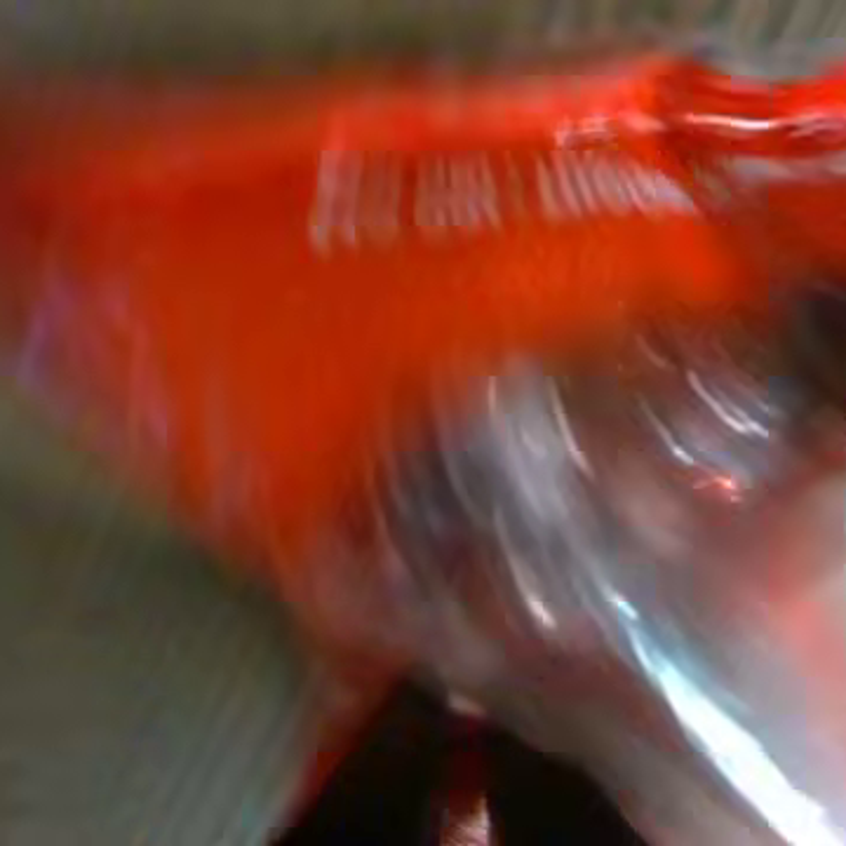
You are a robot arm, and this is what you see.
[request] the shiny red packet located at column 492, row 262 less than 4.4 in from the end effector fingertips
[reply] yep
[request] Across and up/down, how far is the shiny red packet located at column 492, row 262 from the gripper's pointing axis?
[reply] right 0.2 in / up 1.9 in
